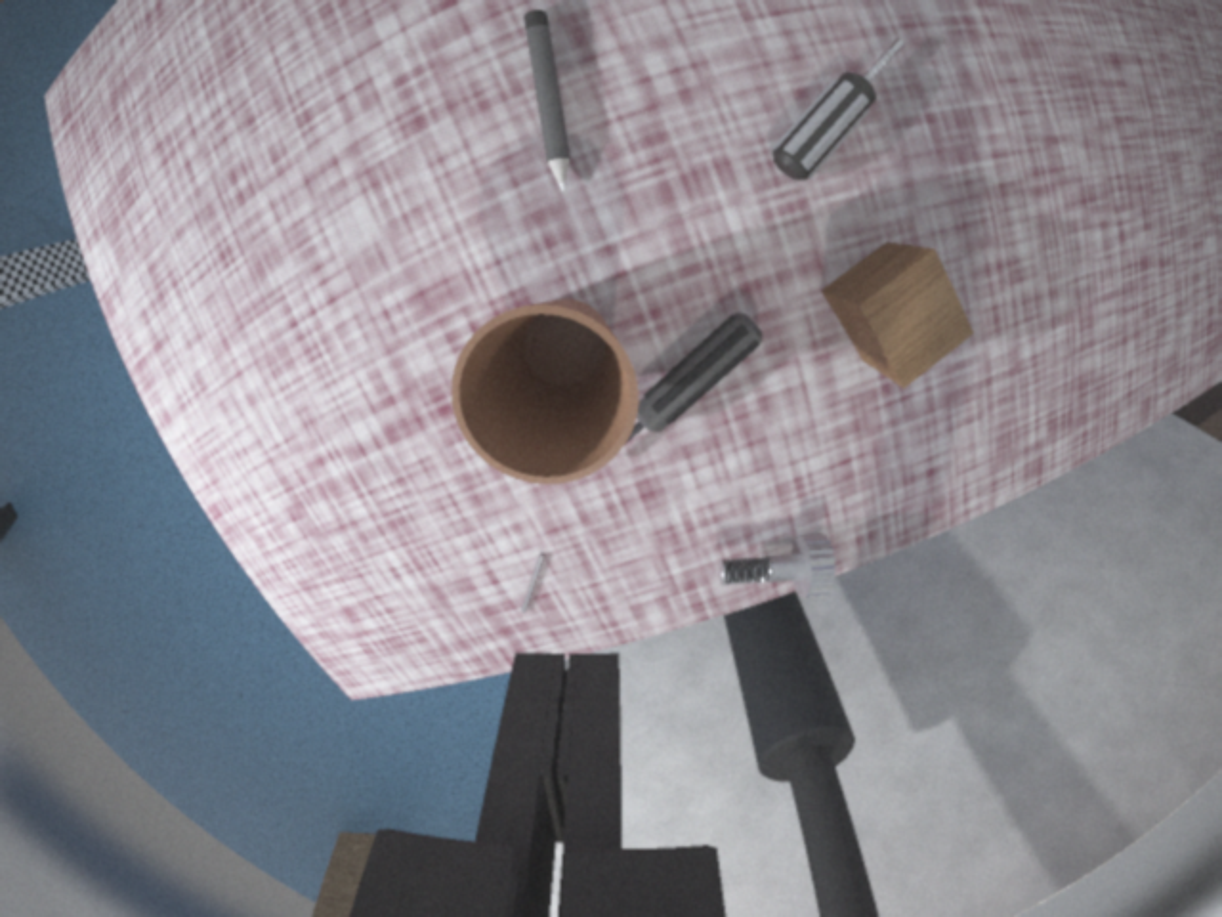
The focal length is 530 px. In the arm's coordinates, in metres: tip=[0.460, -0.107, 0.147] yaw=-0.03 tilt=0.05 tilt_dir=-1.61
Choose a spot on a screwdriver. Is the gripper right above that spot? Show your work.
Screwdriver: pixel (697, 373)
Spot straight below the gripper: (595, 425)
Offset right in the image ≈ 0.048 m
Offset up in the image ≈ 0.010 m
Image right, in the arm's axes = (cos(yaw), sin(yaw)) = (cos(-0.03), sin(-0.03)) = (1.000, -0.030)
Image up, in the arm's axes = (-sin(yaw), cos(yaw)) = (0.030, 1.000)
Move = offset right * image right + offset up * image up = 0.048 * (1.000, -0.030) + 0.010 * (0.030, 1.000) = (0.048, 0.009) m
Target = tip + move = (0.460, -0.107) + (0.048, 0.009) = (0.508, -0.098) m
Length of the move = sqrt(0.048^2 + 0.009^2) = 0.049 m
Lined up (within 0.02 m)? 0.049 >= 0.02, so no
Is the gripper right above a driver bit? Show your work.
Driver bit: pixel (533, 581)
Spot straight below the gripper: (595, 425)
Offset right in the image ≈ -0.045 m
Offset up in the image ≈ -0.124 m
Image right, in the arm's axes = (cos(yaw), sin(yaw)) = (cos(-0.03), sin(-0.03)) = (1.000, -0.030)
Image up, in the arm's axes = (-sin(yaw), cos(yaw)) = (0.030, 1.000)
Move = offset right * image right + offset up * image up = -0.045 * (1.000, -0.030) + (-0.124) * (0.030, 1.000) = (-0.049, -0.123) m
Target = tip + move = (0.460, -0.107) + (-0.049, -0.123) = (0.411, -0.230) m
Length of the move = sqrt((-0.049)^2 + (-0.123)^2) = 0.132 m
Lined up (within 0.02 m)? 0.132 >= 0.02, so no
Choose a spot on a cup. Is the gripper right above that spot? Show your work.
Cup: pixel (545, 392)
Spot straight below the gripper: (595, 425)
Offset right in the image ≈ -0.025 m
Offset up in the image ≈ 0.001 m
Image right, in the arm's axes = (cos(yaw), sin(yaw)) = (cos(-0.03), sin(-0.03)) = (1.000, -0.030)
Image up, in the arm's axes = (-sin(yaw), cos(yaw)) = (0.030, 1.000)
Move = offset right * image right + offset up * image up = -0.025 * (1.000, -0.030) + 0.001 * (0.030, 1.000) = (-0.025, 0.002) m
Target = tip + move = (0.460, -0.107) + (-0.025, 0.002) = (0.435, -0.105) m
Length of the move = sqrt((-0.025)^2 + 0.002^2) = 0.025 m
Lined up (within 0.02 m)? 0.025 >= 0.02, so no
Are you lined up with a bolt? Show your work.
Bolt: pixel (799, 566)
Spot straight below the gripper: (595, 425)
Offset right in the image ≈ 0.112 m
Offset up in the image ≈ -0.103 m
Image right, in the arm's axes = (cos(yaw), sin(yaw)) = (cos(-0.03), sin(-0.03)) = (1.000, -0.030)
Image up, in the arm's axes = (-sin(yaw), cos(yaw)) = (0.030, 1.000)
Move = offset right * image right + offset up * image up = 0.112 * (1.000, -0.030) + (-0.103) * (0.030, 1.000) = (0.109, -0.106) m
Target = tip + move = (0.460, -0.107) + (0.109, -0.106) = (0.569, -0.213) m
Length of the move = sqrt(0.109^2 + (-0.106)^2) = 0.152 m
Lined up (within 0.02 m)? 0.152 >= 0.02, so no
